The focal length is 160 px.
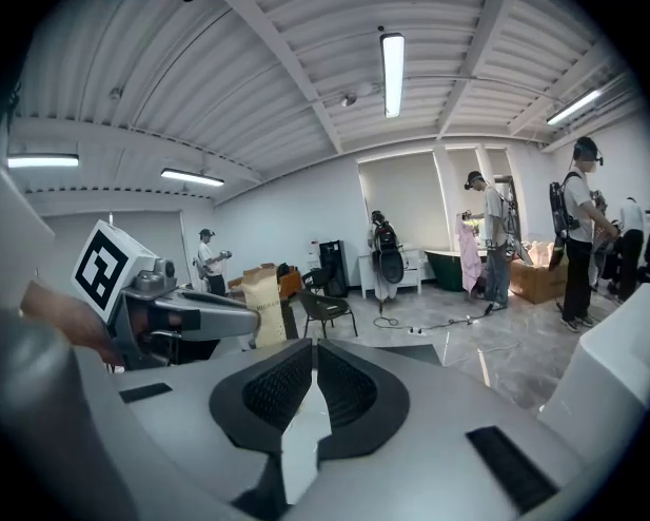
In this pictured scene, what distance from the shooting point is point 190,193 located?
3.03 meters

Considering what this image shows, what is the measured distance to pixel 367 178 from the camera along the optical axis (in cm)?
288.1

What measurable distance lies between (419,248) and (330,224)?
1.80 m

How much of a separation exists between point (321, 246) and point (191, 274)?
10.974ft

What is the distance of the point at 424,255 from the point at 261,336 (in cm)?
305.2

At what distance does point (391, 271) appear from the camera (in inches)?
82.71

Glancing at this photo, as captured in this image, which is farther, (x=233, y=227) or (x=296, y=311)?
(x=233, y=227)

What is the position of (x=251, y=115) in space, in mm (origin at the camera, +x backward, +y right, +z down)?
(-1492, -927, -1865)

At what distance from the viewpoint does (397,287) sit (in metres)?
2.75

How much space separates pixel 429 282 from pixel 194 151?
457.9 centimetres

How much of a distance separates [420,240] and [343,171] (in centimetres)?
200.5

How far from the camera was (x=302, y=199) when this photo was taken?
3.17 m

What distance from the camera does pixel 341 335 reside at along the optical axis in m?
1.71

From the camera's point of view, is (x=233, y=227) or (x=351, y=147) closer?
(x=351, y=147)

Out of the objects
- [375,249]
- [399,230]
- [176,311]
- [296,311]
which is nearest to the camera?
[176,311]

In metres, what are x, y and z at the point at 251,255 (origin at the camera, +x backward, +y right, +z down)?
(-3.698, -1.817, -0.115)

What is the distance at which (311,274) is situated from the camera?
2.46 meters

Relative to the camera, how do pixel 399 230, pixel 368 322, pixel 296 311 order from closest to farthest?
pixel 368 322 < pixel 296 311 < pixel 399 230

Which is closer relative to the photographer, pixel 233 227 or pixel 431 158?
pixel 431 158

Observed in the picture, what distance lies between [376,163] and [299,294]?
286.1 centimetres

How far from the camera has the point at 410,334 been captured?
1487mm

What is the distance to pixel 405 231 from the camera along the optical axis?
2839 millimetres

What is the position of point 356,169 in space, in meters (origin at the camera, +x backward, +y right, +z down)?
(-2.826, 0.626, -1.770)
